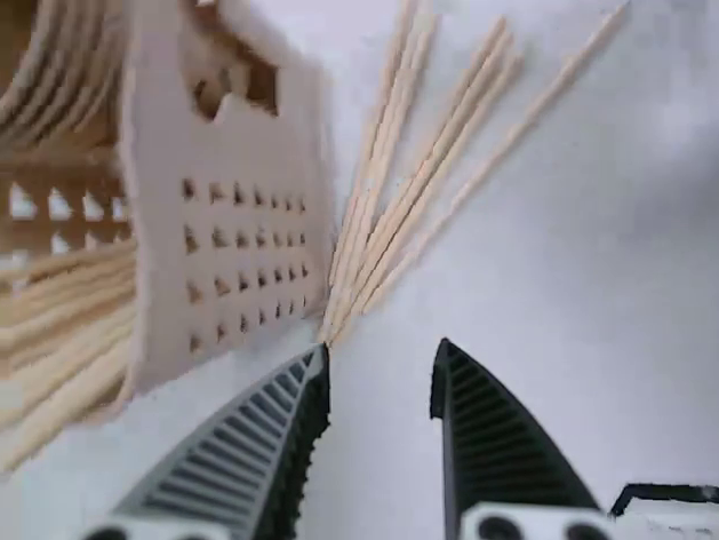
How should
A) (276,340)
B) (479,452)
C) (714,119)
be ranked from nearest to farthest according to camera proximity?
(479,452), (714,119), (276,340)

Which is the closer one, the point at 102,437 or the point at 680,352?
the point at 680,352

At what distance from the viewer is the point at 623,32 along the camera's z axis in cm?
24.3

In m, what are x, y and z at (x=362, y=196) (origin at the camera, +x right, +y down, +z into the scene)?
(0.002, -0.041, 0.284)

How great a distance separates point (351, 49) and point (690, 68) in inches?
6.50

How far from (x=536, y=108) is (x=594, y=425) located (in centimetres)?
15.8

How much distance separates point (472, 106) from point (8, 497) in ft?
1.36

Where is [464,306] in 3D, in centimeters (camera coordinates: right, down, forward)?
(5.5, 1.9, 27.1)

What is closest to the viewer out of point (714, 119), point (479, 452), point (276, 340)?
point (479, 452)

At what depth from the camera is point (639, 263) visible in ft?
0.80

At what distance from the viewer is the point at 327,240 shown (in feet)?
0.94

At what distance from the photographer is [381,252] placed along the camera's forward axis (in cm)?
28.3

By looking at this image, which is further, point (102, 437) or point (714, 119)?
point (102, 437)

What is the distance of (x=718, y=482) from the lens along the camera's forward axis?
0.771 feet

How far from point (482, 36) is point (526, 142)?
5.9 centimetres

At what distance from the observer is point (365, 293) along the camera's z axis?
286mm

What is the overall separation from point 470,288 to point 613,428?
0.10 meters

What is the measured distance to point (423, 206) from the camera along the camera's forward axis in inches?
10.84

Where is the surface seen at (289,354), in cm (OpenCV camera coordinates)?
(-4.1, 4.9, 30.3)

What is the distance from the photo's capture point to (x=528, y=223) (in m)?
0.26

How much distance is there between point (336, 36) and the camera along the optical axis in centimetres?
28.6

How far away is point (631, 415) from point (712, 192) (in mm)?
110
